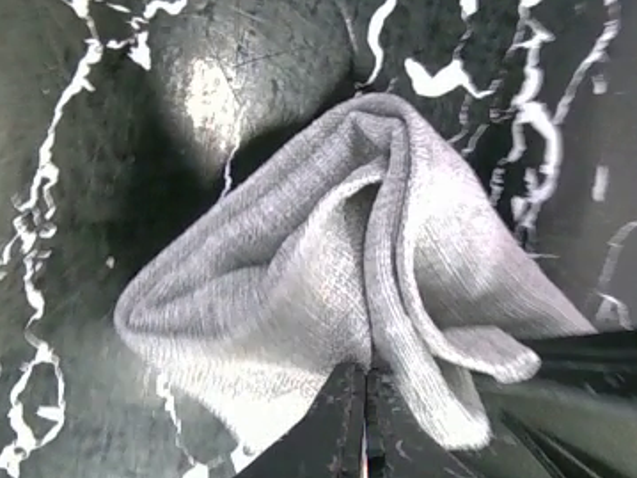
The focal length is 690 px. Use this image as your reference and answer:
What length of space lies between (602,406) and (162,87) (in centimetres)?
11.0

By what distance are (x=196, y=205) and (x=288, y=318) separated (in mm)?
33

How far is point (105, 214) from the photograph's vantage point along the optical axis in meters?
0.152

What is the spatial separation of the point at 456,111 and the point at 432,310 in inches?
1.98

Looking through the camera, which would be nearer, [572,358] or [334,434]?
[334,434]

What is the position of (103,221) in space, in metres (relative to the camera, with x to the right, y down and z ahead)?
(-0.045, -0.003, 0.152)

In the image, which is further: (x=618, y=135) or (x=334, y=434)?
(x=618, y=135)

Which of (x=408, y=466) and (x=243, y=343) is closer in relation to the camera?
(x=408, y=466)

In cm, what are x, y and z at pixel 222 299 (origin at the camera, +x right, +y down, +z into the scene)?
(-2.1, 1.4, 15.6)

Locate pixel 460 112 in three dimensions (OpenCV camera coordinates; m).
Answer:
(0.035, -0.031, 0.171)

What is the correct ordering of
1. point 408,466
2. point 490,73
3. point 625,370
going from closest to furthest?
point 408,466 < point 625,370 < point 490,73

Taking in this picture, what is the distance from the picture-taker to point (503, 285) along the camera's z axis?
0.524 ft

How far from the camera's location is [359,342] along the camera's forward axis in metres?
0.147

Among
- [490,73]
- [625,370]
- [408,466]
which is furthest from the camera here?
[490,73]

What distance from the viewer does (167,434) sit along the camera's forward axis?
0.175 metres

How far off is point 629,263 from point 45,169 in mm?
164

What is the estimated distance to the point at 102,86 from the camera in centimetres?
14.4

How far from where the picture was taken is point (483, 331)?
0.509 ft

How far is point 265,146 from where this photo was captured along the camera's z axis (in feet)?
0.519

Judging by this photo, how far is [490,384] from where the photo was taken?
14.5 cm

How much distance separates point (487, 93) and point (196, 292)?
0.279 ft

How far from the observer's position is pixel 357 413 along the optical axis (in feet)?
0.378
